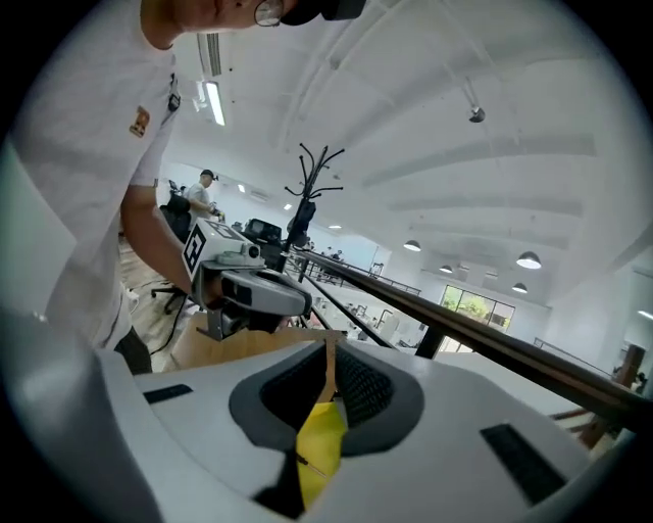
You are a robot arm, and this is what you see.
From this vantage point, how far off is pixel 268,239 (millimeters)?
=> 1464 mm
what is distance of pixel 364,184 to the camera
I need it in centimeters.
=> 468.1 cm
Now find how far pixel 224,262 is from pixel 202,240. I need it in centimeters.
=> 3.8 cm
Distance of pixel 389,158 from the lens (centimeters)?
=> 325.8 cm
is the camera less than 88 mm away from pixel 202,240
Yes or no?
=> No
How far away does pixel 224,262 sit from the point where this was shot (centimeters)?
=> 16.4 cm
